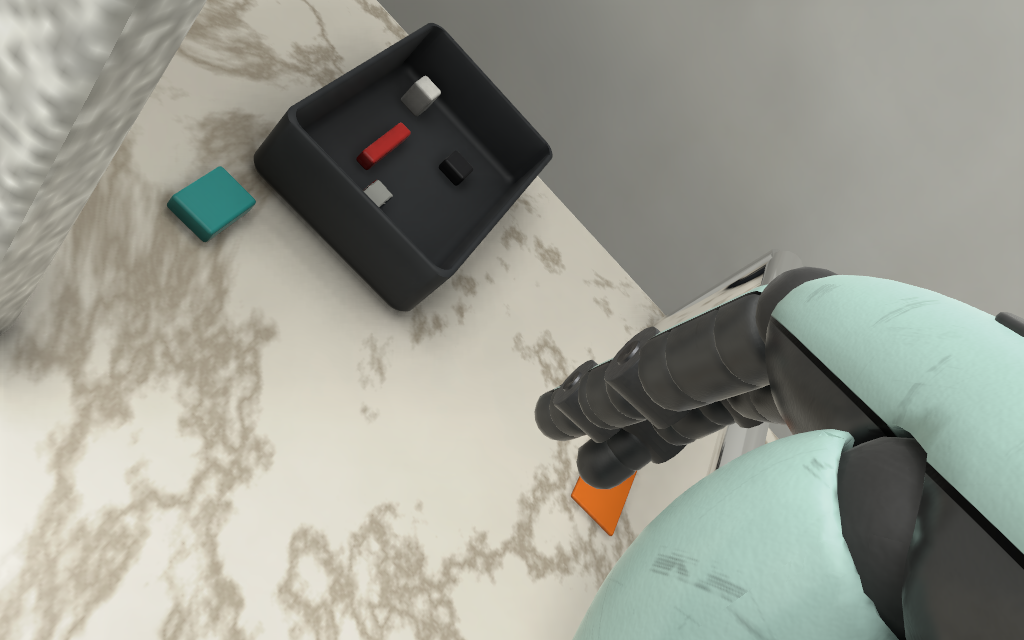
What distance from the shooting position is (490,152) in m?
0.604

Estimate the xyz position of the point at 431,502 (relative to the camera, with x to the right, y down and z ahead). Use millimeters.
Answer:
(-41, 92, 434)

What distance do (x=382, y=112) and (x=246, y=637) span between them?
1.100ft

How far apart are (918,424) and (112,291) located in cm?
36.8

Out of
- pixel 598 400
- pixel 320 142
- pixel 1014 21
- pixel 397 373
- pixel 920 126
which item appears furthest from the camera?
pixel 920 126

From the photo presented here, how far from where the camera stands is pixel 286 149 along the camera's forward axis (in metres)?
0.444

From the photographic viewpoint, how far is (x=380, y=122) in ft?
1.792

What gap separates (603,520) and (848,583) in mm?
448

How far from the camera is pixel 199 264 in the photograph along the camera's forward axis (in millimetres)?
412

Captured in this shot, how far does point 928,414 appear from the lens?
0.245 ft

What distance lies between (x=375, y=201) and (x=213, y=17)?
145 mm

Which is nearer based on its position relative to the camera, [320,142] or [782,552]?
[782,552]

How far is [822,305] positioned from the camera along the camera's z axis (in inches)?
3.97

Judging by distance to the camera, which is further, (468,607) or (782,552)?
(468,607)

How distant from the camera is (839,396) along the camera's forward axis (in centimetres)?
8.7

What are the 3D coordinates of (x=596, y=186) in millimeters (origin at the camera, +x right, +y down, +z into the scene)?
(84, -133, 853)

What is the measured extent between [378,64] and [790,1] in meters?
0.372

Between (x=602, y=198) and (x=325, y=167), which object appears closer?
(x=325, y=167)

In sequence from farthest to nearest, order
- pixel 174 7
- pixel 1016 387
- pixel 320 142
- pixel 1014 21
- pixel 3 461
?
pixel 1014 21
pixel 320 142
pixel 3 461
pixel 174 7
pixel 1016 387

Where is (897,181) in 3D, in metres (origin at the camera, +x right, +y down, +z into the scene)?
(0.334, -0.120, 0.743)

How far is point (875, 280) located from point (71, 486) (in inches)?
12.39

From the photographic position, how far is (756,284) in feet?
1.918

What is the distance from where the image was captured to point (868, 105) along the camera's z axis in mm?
718
